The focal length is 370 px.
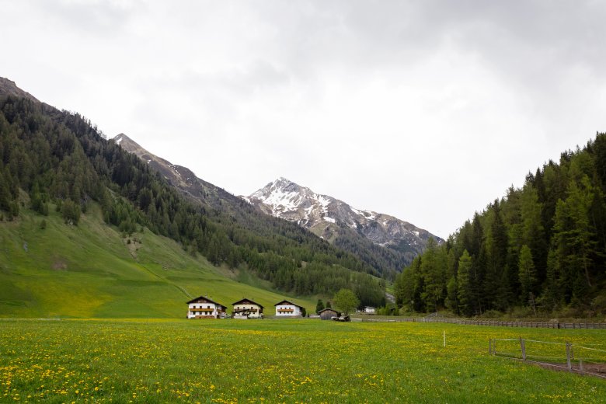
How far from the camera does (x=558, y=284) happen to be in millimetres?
76125

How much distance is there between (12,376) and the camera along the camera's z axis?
15.8 metres

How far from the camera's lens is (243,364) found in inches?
912

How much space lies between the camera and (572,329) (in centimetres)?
5681

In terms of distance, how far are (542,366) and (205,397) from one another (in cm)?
2370

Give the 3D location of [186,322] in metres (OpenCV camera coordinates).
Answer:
(-24.53, 25.51, 78.06)

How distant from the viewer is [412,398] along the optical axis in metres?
16.5

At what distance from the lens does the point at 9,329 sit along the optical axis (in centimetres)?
4041

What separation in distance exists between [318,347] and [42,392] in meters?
23.5

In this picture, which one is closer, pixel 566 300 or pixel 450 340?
pixel 450 340

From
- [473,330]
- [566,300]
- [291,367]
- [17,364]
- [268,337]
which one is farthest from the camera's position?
[566,300]

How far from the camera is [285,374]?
2044 cm

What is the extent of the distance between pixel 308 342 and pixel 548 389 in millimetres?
23500

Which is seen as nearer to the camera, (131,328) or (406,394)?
(406,394)

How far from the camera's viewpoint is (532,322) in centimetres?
6294

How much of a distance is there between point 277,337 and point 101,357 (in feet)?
78.7

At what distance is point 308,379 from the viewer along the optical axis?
19109 millimetres

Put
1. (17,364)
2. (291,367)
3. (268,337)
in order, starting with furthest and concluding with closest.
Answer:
(268,337), (291,367), (17,364)

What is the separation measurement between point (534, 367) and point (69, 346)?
32043 mm

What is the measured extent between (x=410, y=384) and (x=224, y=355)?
13.5 m

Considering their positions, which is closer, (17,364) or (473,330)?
(17,364)

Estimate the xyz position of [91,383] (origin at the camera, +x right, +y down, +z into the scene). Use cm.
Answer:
(-910, 779, 1588)

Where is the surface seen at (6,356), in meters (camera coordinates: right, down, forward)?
(-16.41, 8.58, 20.47)
